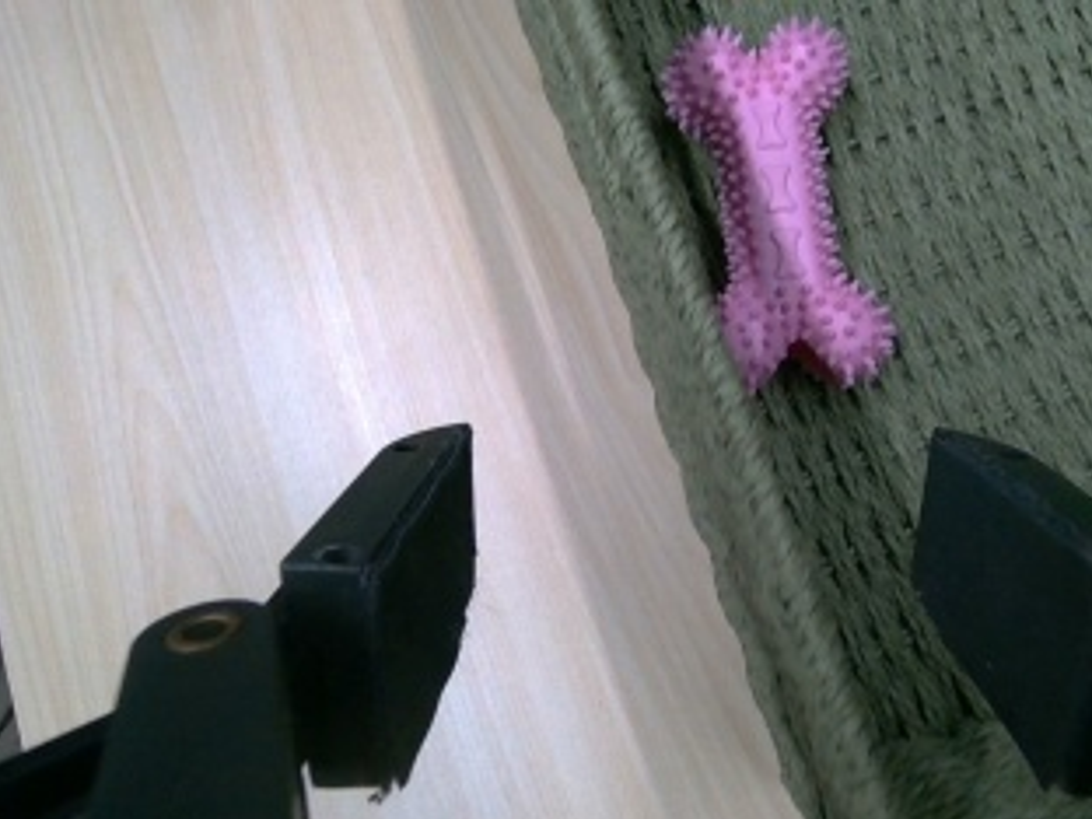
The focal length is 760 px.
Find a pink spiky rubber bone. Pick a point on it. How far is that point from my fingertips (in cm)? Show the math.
Where the fingertips would meet: at (682, 464), depth ≈ 11.2 cm
Pink spiky rubber bone: at (778, 201), depth ≈ 22.4 cm
Ahead = object depth - fingertip depth = 22.4 - 11.2 = 11.2 cm
Right of the fingertips ≈ 3.7 cm
Down from the fingertips ≈ -7.1 cm
Distance = sqrt(ahead^2 + right^2 + down^2) = sqrt(11.2^2 + 3.7^2 + (-7.1)^2) = 13.8 cm
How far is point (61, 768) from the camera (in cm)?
6.0
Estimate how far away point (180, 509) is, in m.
0.26
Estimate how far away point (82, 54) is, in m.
0.29
